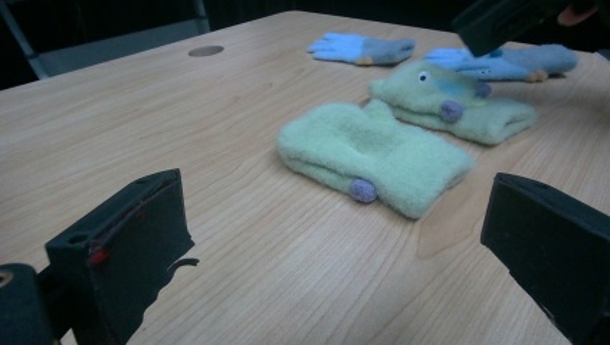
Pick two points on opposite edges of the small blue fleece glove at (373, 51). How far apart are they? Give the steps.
Actual size ~ 12.4 cm
Endpoints: (311, 46), (410, 54)
Size in pixels = sqrt((410 - 311)**2 + (54 - 46)**2) = 99 px
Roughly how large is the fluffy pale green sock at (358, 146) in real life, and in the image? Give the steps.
Actual size ~ 10.7 cm
Endpoints: (296, 118), (450, 187)
Size in pixels = sqrt((450 - 296)**2 + (187 - 118)**2) = 169 px
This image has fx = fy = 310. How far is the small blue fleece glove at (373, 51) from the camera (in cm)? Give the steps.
Distance from the camera = focal length * actual size / size in pixels = 310 * 12.4 / 99 = 38.8 cm
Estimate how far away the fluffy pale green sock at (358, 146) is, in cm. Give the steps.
Distance from the camera = focal length * actual size / size in pixels = 310 * 10.7 / 169 = 19.6 cm
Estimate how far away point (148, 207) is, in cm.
7.4
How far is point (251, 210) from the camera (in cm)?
18.3
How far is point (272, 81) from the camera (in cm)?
33.5
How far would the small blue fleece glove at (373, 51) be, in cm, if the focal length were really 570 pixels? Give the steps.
Distance from the camera = focal length * actual size / size in pixels = 570 * 12.4 / 99 = 71.4 cm
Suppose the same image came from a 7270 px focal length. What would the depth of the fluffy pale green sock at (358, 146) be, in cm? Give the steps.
Distance from the camera = focal length * actual size / size in pixels = 7270 * 10.7 / 169 = 460.3 cm
